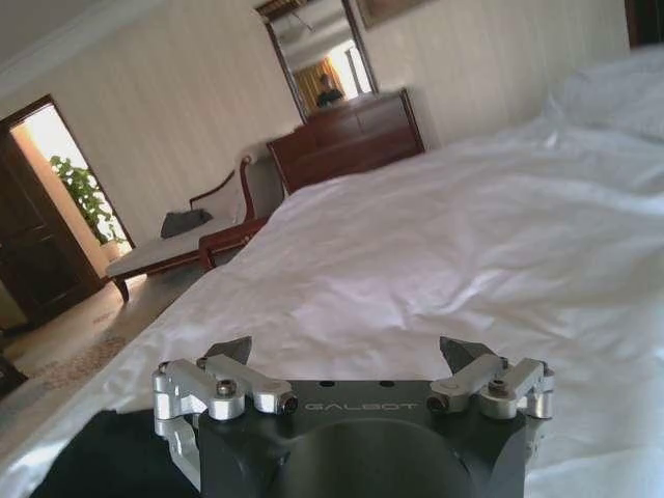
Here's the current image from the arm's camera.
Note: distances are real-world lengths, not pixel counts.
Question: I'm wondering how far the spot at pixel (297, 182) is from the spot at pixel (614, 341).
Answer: Roughly 120.9 in in a straight line.

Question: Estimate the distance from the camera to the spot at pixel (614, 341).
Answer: Roughly 14.5 in.

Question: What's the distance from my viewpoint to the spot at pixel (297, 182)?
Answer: 130.9 in or so.

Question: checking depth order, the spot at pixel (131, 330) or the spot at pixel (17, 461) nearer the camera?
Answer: It's the spot at pixel (17, 461).

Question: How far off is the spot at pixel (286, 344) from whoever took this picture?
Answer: 24.4 in or so.

